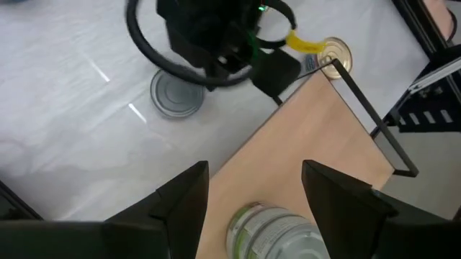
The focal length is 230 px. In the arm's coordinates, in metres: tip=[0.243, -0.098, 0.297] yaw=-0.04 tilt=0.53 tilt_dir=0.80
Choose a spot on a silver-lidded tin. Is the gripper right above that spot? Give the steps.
Silver-lidded tin: pixel (176, 93)
Going straight down, the gripper lands at: (172, 149)
Gap right in the image: about 0.001 m
Gap up in the image: about 0.089 m
Image right, in the arm's axes = (cos(yaw), sin(yaw)) = (cos(-0.04), sin(-0.04)) = (0.999, -0.040)
Image up, in the arm's axes = (-sin(yaw), cos(yaw)) = (0.040, 0.999)
Move = gap right * image right + gap up * image up = 0.001 * (0.999, -0.040) + 0.089 * (0.040, 0.999) = (0.005, 0.089) m
Goal = tip + move = (0.243, -0.098) + (0.005, 0.089) = (0.248, -0.009) m
Length of the move = sqrt(0.005^2 + 0.089^2) = 0.089 m
Lined up (within 0.02 m)? 0.089 >= 0.02, so no
